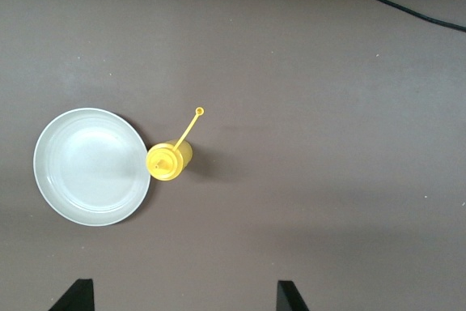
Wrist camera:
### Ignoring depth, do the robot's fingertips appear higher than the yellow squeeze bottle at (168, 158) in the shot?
No

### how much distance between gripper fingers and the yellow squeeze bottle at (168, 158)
Approximately 23.6 cm

